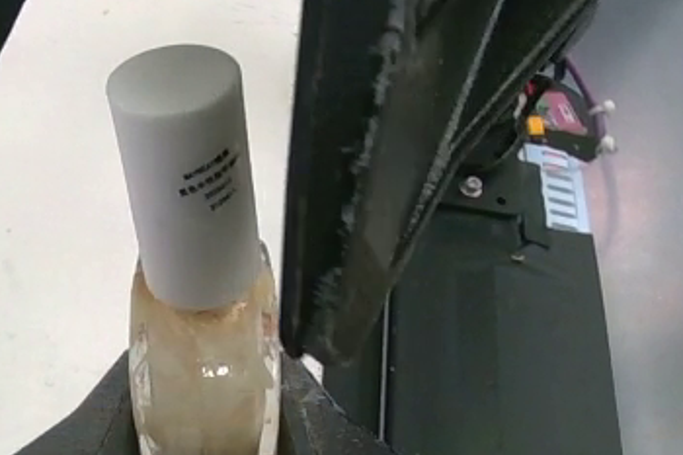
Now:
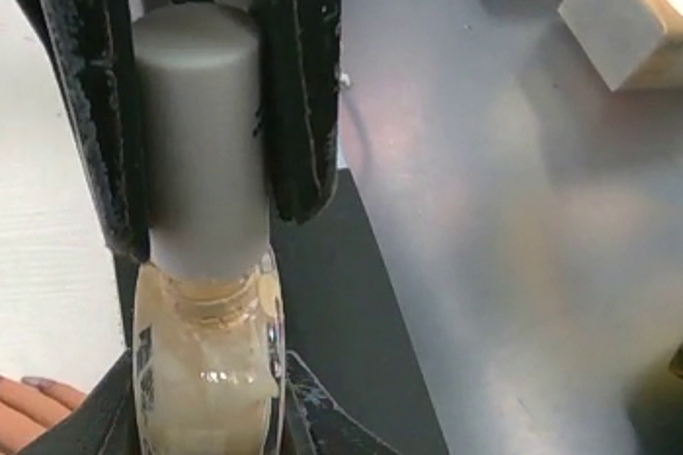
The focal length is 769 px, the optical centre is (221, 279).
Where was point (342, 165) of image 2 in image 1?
[579, 228]
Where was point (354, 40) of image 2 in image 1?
[627, 106]
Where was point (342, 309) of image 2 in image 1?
[551, 376]
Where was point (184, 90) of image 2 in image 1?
moved
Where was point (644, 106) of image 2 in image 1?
out of view
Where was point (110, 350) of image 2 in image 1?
hidden
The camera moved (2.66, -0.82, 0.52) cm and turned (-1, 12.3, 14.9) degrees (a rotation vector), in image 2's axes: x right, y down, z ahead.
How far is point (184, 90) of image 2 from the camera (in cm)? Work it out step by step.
In image 1: it moved, so can't triangulate
Depth by eye ≈ 8.2 cm
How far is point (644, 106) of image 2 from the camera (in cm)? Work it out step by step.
In image 1: out of view, so can't triangulate
Depth by eye ≈ 61.1 cm
